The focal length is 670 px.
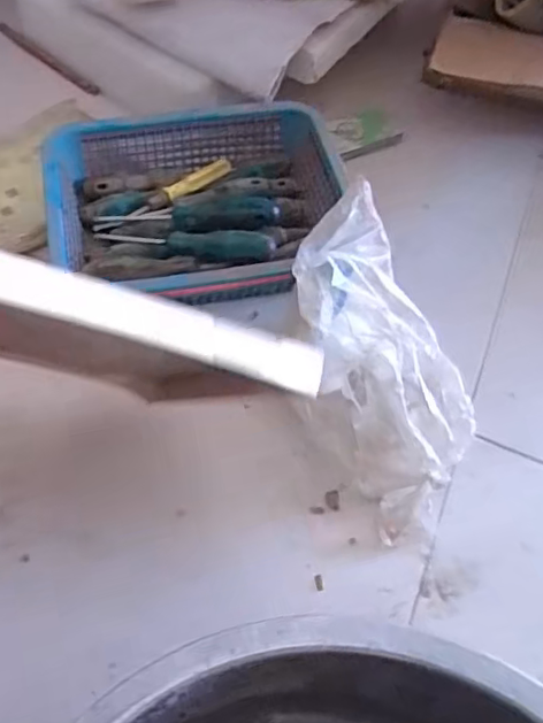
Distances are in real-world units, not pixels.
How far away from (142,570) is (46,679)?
0.322 feet

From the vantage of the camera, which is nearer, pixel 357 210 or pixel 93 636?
pixel 93 636

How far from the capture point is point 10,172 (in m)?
0.689

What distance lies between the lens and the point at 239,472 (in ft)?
1.847

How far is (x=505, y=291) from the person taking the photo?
0.730m

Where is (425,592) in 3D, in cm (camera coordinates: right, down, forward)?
(11.5, 17.6, 53.6)

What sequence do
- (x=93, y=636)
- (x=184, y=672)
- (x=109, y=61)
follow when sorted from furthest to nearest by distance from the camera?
(x=109, y=61) → (x=93, y=636) → (x=184, y=672)

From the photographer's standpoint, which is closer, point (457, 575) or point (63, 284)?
point (63, 284)

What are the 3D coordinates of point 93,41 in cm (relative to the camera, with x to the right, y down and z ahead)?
(-21.4, -38.3, 76.6)

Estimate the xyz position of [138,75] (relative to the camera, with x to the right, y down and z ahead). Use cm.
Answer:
(-16.0, -34.2, 76.9)

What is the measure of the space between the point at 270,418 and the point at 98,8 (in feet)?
1.686

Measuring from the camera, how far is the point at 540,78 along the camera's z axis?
0.762m

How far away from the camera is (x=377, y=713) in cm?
44.8

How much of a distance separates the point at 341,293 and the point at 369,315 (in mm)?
29

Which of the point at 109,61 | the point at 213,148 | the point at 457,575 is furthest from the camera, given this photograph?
the point at 109,61

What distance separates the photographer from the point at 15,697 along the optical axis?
463 mm

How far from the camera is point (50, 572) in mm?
501

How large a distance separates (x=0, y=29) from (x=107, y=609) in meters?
0.735

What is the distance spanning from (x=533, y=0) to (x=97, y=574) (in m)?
0.754

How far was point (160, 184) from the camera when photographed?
2.208 feet

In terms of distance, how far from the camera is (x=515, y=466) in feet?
2.006

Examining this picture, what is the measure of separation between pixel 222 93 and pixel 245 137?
0.073 meters
